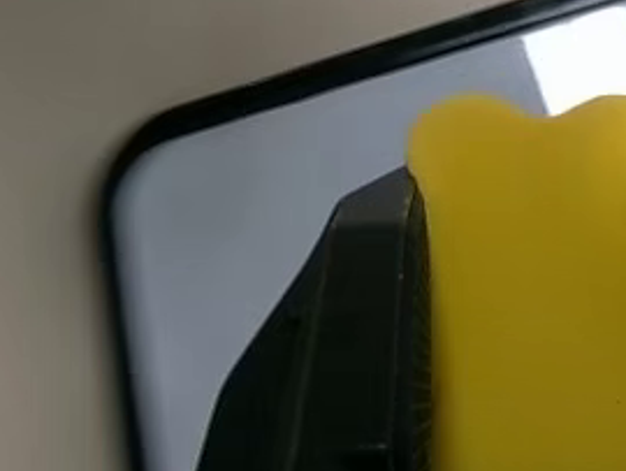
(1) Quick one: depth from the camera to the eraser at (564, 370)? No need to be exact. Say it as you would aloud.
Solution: Nine centimetres.
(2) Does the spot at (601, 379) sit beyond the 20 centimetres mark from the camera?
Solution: No.
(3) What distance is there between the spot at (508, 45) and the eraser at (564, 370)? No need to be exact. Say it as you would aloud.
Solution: Five centimetres.
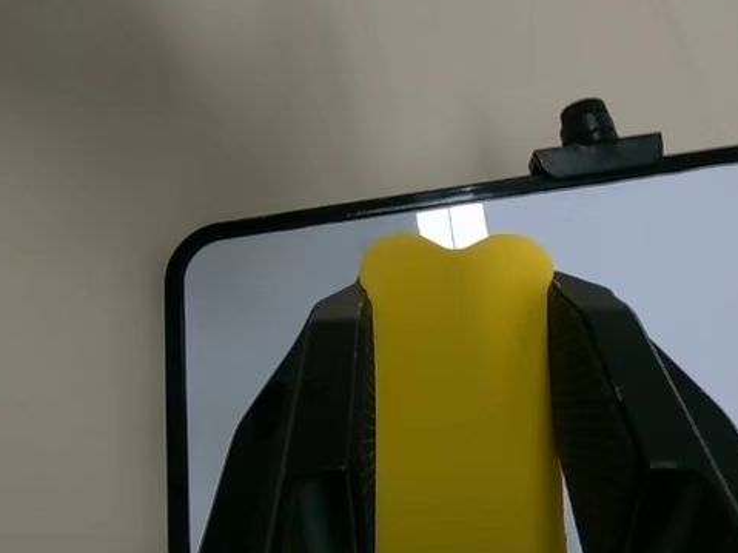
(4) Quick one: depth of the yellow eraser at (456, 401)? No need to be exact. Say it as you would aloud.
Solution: Nine centimetres.
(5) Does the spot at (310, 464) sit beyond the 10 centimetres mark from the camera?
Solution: No.
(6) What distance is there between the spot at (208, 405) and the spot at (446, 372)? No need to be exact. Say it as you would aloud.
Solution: Seven centimetres.
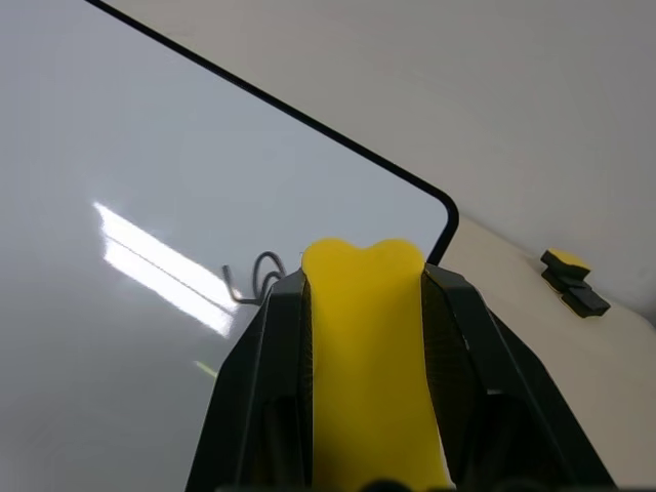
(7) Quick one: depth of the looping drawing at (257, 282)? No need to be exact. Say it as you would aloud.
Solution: Sixteen centimetres.
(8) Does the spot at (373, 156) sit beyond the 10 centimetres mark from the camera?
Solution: Yes.
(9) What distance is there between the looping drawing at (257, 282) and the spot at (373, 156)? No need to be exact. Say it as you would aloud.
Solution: Eight centimetres.
